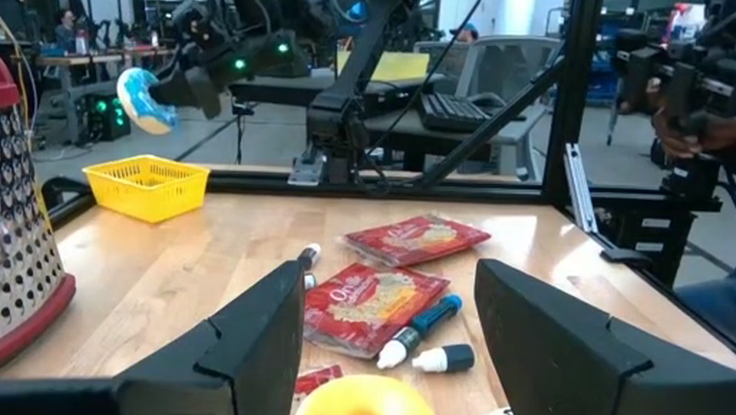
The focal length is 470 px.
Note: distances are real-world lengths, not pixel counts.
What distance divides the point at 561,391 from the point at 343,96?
688 millimetres

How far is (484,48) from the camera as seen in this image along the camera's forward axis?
5.573 feet

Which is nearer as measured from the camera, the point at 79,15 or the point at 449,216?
the point at 449,216

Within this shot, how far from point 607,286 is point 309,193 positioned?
440 mm

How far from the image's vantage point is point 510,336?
90 mm

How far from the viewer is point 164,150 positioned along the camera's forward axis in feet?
12.599

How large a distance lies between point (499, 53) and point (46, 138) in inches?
162.87

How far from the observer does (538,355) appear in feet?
0.263

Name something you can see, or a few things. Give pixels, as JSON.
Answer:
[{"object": "small yellow plastic basket", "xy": [148, 187]}]

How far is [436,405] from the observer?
33.1 cm

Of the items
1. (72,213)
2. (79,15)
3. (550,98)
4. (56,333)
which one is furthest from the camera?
(79,15)

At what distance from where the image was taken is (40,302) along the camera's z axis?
368 millimetres

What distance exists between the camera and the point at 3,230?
0.329 meters

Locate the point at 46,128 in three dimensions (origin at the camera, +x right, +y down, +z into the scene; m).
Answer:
(-2.929, -0.718, 4.042)

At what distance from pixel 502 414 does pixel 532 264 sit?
289 millimetres

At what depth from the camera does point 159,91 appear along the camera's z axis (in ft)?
1.796

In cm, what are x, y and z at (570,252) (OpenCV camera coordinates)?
(25.5, 5.6, 60.1)

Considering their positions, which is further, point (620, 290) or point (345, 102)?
point (345, 102)
